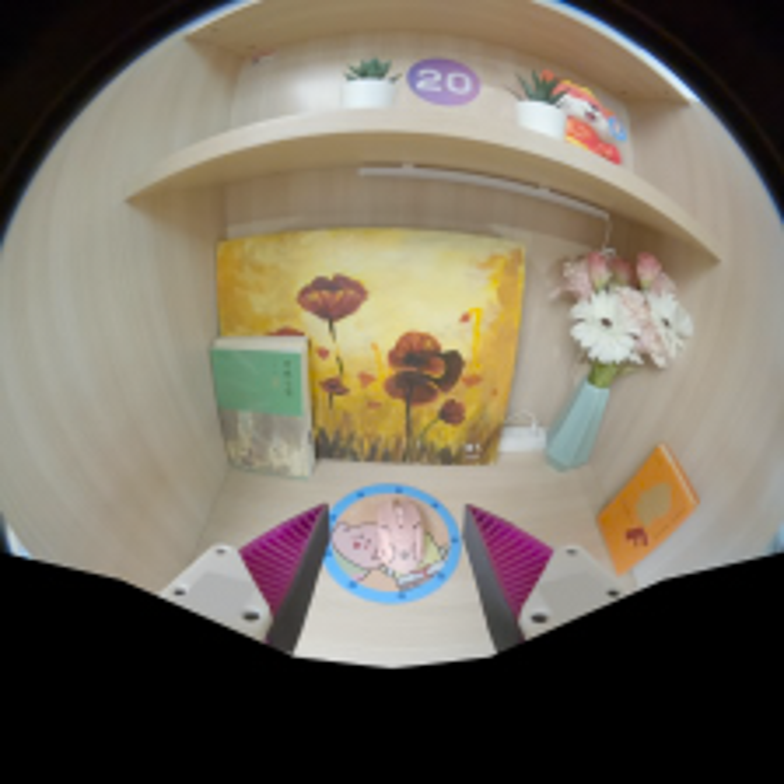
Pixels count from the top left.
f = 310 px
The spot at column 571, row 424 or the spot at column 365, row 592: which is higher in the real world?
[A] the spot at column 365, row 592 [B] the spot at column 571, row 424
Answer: [B]
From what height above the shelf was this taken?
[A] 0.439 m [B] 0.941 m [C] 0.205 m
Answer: [A]
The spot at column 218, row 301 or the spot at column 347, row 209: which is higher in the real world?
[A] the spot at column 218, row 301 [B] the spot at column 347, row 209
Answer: [B]
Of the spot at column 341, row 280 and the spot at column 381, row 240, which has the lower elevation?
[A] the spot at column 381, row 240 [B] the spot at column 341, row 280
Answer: [B]
